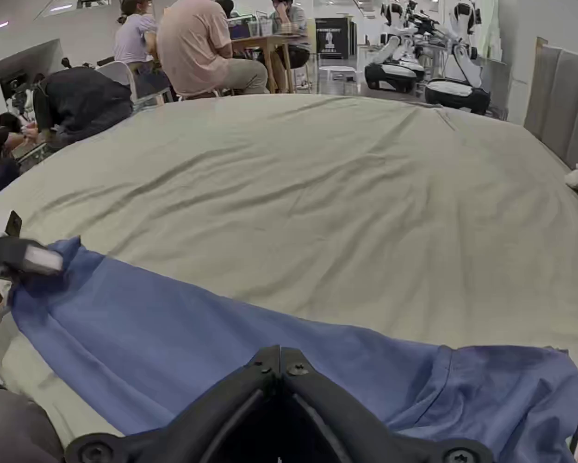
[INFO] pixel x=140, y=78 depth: 146.8 centimeters
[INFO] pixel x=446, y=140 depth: 54.8 centimeters
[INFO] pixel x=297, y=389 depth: 7.2 centimeters
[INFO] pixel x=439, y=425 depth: 14.1 centimeters
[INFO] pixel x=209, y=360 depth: 19.6 centimeters
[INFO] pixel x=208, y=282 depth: 27.4 centimeters
